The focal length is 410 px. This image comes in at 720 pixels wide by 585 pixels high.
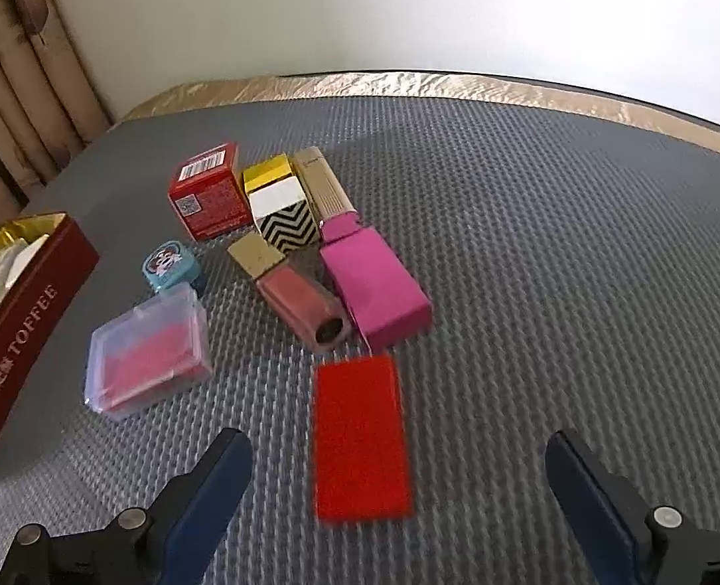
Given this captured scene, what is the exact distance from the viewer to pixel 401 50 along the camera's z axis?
15.58 inches

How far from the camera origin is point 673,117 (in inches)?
10.11

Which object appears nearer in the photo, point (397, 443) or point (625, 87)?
point (397, 443)

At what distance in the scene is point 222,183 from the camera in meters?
0.242

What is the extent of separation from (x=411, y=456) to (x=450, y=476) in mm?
17

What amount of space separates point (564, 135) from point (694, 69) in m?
0.175

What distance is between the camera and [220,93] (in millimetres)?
501

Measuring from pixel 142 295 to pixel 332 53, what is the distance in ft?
1.158

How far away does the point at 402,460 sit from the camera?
5.20 inches

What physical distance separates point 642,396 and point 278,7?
20.27 inches

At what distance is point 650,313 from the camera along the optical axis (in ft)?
0.510

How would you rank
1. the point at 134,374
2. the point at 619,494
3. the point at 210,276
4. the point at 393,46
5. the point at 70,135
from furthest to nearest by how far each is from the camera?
1. the point at 70,135
2. the point at 393,46
3. the point at 210,276
4. the point at 134,374
5. the point at 619,494

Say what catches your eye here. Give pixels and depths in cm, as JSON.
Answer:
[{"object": "red box", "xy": [360, 438], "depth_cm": 14.0}, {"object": "table", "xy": [534, 242], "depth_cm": 20.0}]

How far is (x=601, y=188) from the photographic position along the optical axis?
21.7 centimetres

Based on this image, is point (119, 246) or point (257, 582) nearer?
point (257, 582)

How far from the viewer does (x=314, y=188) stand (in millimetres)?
223

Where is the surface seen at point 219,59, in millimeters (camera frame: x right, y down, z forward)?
(-212, -341, 510)

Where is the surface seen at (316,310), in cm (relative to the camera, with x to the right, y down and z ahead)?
(-1.9, 0.8, 17.6)
